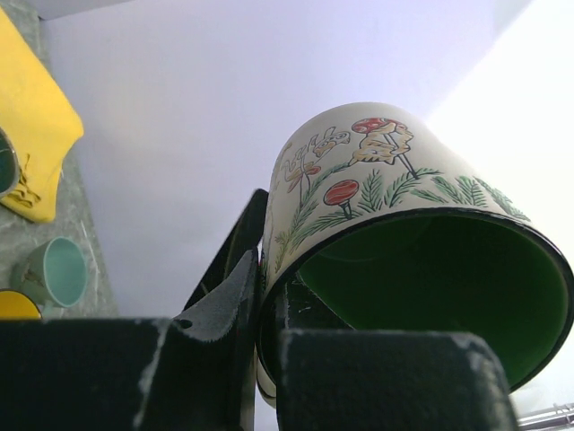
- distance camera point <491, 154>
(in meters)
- Approximately 0.73m
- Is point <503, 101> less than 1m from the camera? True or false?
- True
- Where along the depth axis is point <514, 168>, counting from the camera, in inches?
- Approximately 29in
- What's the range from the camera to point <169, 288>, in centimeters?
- Approximately 72cm
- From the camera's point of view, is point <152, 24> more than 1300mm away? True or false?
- False
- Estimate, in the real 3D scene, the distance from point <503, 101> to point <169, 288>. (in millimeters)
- Approximately 792mm
